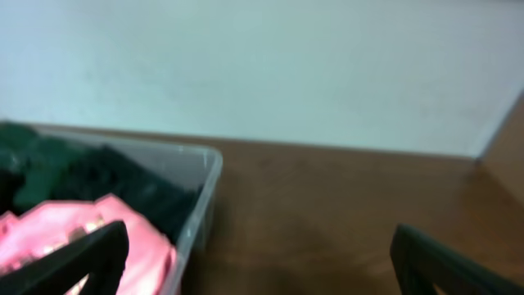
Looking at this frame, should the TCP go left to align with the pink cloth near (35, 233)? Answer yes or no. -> yes
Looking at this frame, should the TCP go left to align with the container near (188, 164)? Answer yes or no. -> yes
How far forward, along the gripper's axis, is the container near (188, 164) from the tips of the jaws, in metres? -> about 0.299 metres
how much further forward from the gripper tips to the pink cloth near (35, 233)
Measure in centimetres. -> about 14.4 centimetres
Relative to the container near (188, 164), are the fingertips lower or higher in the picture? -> lower
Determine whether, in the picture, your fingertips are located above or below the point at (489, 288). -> above
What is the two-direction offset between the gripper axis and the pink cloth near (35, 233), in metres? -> 0.241 metres to the left, 0.131 metres down
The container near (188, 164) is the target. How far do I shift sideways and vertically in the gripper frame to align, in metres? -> 0.114 metres to the left, 0.130 metres down
